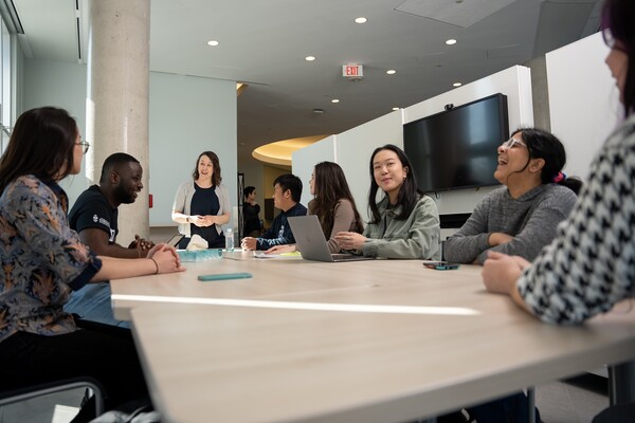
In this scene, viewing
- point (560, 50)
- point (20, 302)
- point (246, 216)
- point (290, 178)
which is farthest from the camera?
point (246, 216)

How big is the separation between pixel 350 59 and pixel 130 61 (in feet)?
10.0

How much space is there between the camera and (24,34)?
4.91 metres

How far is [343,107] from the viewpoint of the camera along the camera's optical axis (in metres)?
7.97

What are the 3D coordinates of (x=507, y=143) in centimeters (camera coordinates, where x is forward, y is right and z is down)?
(179, 76, -27)

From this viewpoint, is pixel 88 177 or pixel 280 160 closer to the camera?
pixel 88 177

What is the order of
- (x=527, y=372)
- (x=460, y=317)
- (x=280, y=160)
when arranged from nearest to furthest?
(x=527, y=372), (x=460, y=317), (x=280, y=160)

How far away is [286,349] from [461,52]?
19.4ft

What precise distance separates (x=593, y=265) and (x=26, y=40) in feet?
19.9

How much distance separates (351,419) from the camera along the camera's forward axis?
384 mm

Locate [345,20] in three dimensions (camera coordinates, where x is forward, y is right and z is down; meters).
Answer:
(4.79, 0.30, -2.03)

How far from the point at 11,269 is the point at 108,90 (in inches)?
106

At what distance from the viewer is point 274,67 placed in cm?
601

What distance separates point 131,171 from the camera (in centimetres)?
214

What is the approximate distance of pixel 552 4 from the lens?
4.59 metres

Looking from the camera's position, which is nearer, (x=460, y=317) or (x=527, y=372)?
(x=527, y=372)

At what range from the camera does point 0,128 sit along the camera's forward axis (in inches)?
170

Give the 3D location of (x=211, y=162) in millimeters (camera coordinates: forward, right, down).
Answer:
(3707, -876, -405)

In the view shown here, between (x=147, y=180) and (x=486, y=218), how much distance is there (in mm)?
2816

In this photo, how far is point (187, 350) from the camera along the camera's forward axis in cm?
55

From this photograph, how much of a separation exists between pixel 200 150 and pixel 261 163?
28.5ft

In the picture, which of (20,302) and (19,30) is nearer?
(20,302)

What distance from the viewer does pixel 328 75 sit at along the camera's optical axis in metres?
6.34
